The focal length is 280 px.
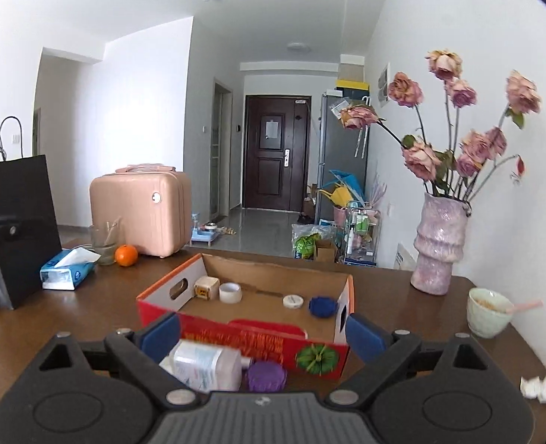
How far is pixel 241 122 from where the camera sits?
4.67 metres

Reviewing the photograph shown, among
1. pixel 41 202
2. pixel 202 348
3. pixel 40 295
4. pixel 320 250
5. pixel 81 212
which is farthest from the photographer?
pixel 81 212

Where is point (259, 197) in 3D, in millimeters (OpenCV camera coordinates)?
(-234, -435, 5010)

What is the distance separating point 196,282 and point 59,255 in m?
0.39

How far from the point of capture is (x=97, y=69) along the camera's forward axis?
105.28 inches

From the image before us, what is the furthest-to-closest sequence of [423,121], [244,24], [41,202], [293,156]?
[293,156], [244,24], [423,121], [41,202]

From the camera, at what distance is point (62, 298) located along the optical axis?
453 millimetres

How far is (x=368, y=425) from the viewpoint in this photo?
43mm

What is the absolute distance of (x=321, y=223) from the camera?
308.4cm

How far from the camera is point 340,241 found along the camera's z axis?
2502mm

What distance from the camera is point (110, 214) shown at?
0.69m

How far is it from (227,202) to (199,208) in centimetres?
95.5

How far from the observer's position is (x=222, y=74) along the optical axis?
11.627ft

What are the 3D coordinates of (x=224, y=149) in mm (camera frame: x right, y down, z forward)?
(-743, -1123, 4147)

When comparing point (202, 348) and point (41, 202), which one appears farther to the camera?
point (41, 202)

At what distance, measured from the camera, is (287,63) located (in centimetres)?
406.9

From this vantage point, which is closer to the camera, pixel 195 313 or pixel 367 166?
pixel 195 313

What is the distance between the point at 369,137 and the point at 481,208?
2.40 metres

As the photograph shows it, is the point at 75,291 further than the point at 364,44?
No

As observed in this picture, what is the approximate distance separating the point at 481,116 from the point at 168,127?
9.213 ft

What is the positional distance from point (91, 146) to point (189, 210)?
314.6 cm

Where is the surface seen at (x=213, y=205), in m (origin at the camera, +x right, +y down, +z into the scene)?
(-0.864, -0.244, 4.000)

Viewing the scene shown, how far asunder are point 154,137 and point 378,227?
2.43m
